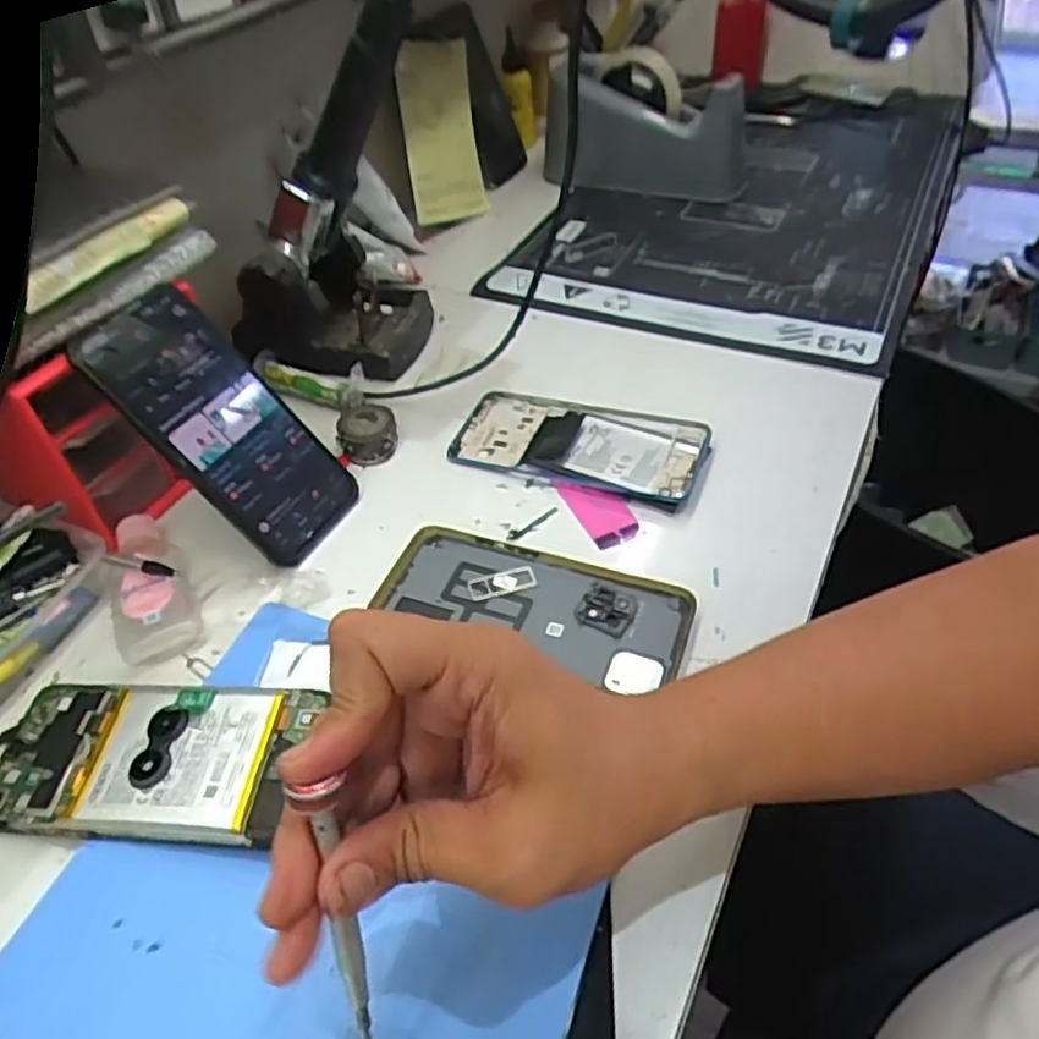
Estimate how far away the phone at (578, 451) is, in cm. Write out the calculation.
Opposite edges: (467, 418), (701, 470)
Actual span parallel to the image plane ~ 15.8 cm
Apparent span = sqrt((701 - 467)**2 + (470 - 418)**2) = 240 px
Focal length ~ 780 px
Depth = focal length * actual span / apparent span = 780 * 15.8 / 240 = 51.4 cm
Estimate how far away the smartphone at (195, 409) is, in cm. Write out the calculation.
Opposite edges: (115, 314), (328, 534)
Actual span parallel to the image plane ~ 18.1 cm
Apparent span = sqrt((328 - 115)**2 + (534 - 314)**2) = 306 px
Depth = focal length * actual span / apparent span = 780 * 18.1 / 306 = 46.1 cm
